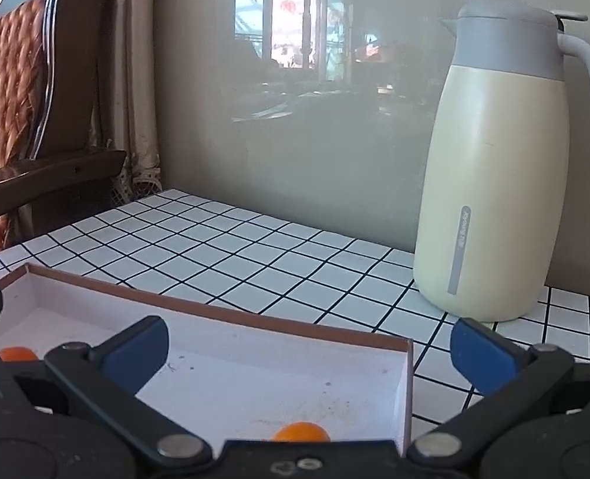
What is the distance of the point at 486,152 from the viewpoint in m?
0.32

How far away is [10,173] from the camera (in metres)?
0.53

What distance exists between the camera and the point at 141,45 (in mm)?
636

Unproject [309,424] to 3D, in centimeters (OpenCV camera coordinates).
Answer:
(0.8, 10.4, 23.0)

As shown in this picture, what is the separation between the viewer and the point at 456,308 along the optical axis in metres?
0.37

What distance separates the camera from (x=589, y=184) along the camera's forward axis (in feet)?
1.27

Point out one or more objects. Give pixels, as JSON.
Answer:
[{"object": "orange fruit", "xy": [301, 432]}]

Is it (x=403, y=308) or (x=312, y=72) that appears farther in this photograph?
(x=312, y=72)

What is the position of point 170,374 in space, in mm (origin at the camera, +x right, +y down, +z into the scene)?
(-90, 98, 297)

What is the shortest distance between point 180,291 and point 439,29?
395 millimetres

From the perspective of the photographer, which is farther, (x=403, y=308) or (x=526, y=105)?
(x=403, y=308)

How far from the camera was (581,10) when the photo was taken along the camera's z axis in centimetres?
33.4

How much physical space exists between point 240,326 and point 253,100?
39.7 cm

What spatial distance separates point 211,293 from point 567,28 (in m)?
0.46

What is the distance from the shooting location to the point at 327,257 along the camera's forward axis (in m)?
0.49

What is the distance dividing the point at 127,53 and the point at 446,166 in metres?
0.56

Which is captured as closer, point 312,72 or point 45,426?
point 45,426

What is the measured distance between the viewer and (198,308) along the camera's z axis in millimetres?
306
